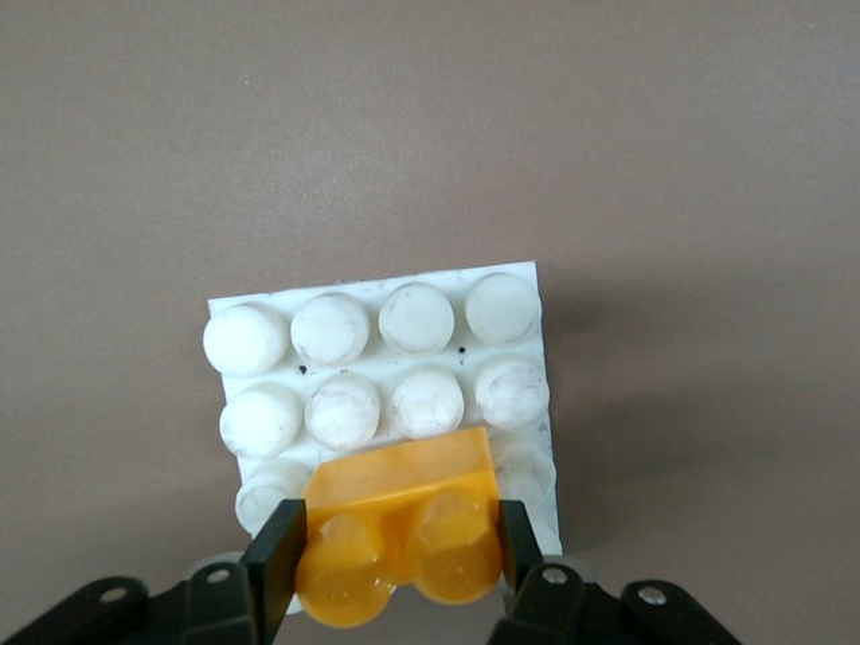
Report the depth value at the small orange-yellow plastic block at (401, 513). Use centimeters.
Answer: ~14.6 cm
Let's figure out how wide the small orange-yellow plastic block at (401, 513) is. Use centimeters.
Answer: ~5.3 cm
